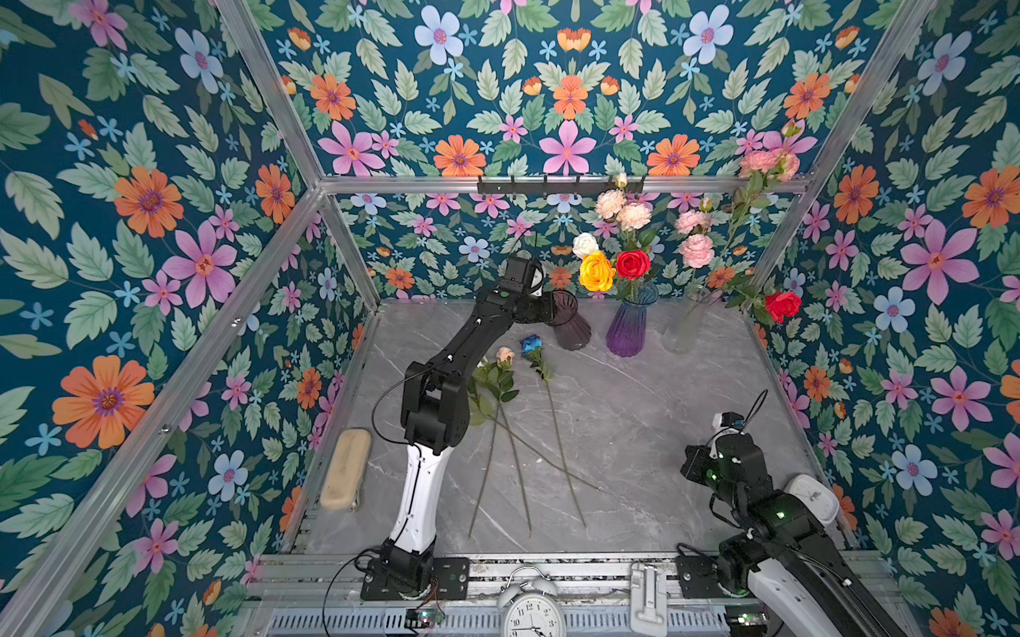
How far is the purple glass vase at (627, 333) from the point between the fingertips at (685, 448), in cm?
32.6
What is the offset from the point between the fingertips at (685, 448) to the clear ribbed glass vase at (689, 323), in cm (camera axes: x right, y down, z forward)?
8.7, -27.3, 20.3
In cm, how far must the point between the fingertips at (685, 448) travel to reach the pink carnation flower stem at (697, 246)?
44.6
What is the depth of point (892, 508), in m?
0.76
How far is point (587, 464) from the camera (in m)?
0.90
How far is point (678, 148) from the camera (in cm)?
89.1
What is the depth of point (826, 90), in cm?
80.6
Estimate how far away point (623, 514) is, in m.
0.83
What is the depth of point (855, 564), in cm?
78.6
